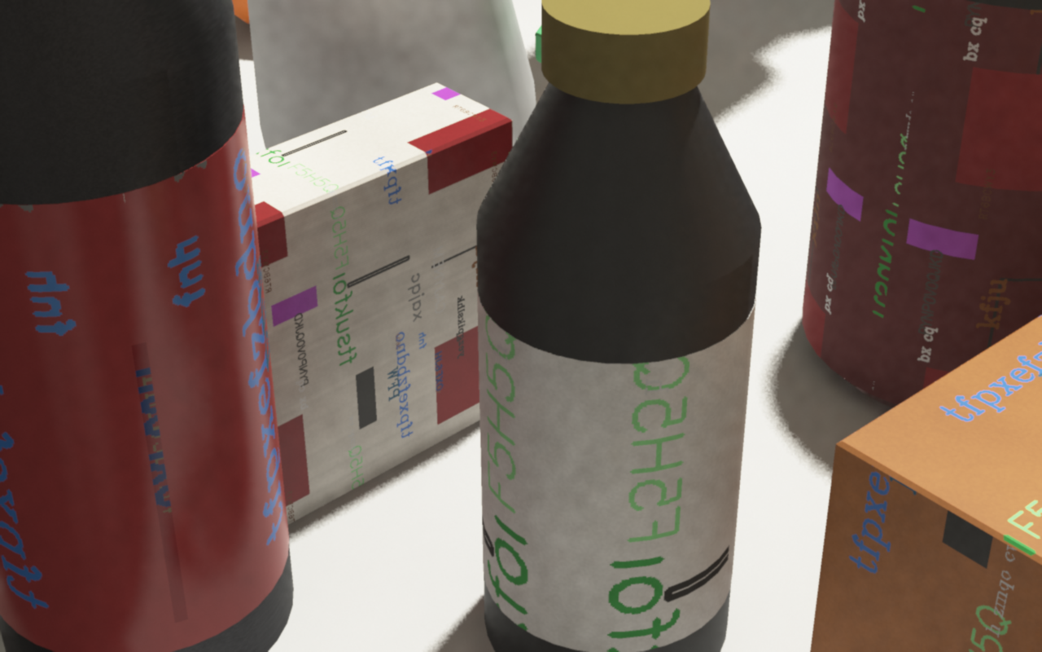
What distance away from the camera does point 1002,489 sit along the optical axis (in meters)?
0.307

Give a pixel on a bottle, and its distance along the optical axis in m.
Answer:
[615,344], 0.310 m

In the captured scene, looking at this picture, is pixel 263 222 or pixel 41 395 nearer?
pixel 41 395

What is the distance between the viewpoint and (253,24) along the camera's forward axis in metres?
0.456

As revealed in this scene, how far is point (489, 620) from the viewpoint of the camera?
1.225 ft

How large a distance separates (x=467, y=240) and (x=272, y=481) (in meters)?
0.085

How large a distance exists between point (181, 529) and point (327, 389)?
0.228 ft

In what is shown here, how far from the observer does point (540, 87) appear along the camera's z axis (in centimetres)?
61.1

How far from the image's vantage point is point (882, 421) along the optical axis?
0.324 m

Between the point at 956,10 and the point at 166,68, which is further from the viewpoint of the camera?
the point at 956,10

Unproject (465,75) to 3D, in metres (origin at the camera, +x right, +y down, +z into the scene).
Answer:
(-0.015, -0.067, 0.456)

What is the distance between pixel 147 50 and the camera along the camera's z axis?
0.288 m

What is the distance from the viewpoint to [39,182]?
0.290 m

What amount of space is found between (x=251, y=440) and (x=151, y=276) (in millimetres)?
52

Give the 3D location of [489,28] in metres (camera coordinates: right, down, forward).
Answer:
(-0.008, -0.079, 0.454)

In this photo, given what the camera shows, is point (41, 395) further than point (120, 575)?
No

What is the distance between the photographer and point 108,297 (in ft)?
1.000

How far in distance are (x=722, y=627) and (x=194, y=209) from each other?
0.148 metres
